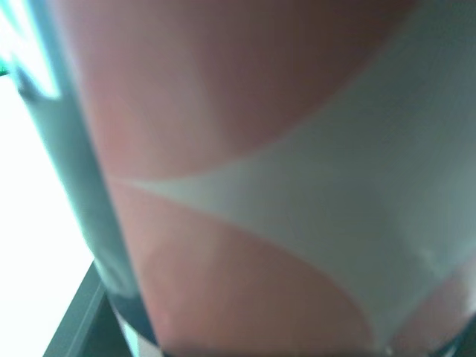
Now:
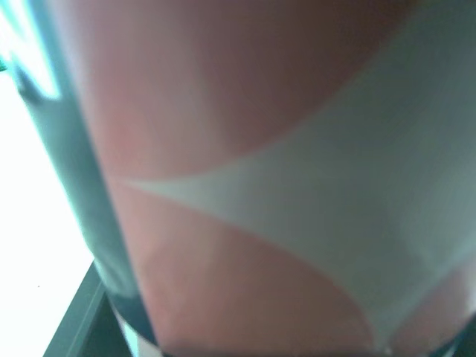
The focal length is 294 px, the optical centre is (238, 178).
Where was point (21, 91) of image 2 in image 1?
on the gripper
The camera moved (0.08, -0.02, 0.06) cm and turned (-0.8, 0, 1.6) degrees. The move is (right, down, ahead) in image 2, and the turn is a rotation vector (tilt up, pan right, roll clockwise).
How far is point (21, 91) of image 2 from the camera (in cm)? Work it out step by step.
Match in image 1: it moves with the camera, so can't triangulate
Depth by eye ≈ 6.4 cm
